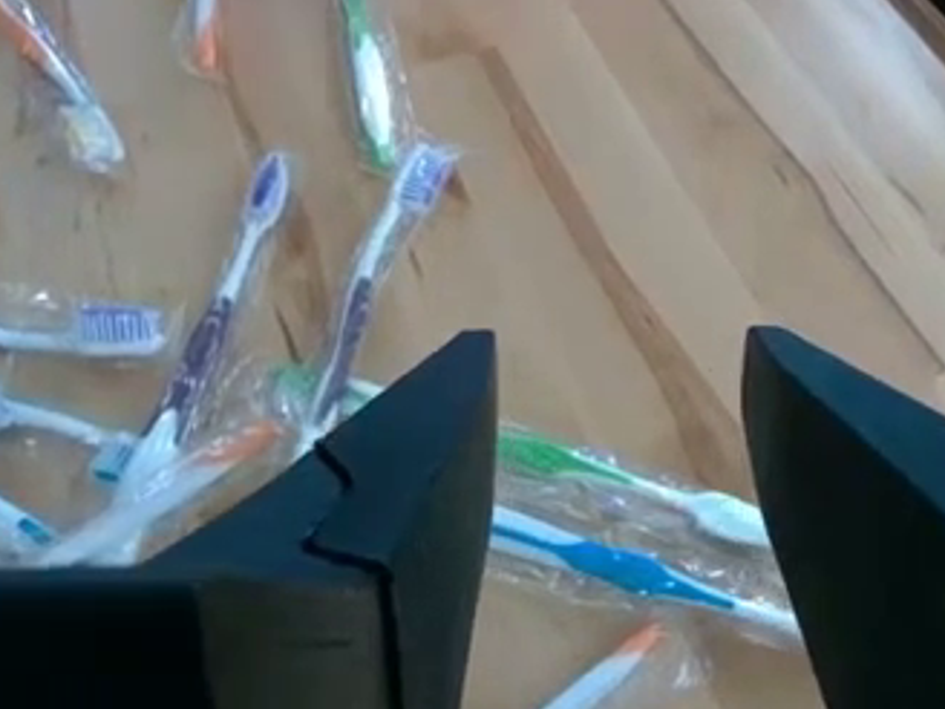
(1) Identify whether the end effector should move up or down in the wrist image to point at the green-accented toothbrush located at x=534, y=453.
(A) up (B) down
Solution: (B)
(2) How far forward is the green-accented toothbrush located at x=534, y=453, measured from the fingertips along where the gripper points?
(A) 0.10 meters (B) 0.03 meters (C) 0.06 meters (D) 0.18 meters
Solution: (D)
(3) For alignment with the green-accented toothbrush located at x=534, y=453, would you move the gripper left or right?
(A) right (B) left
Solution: (B)
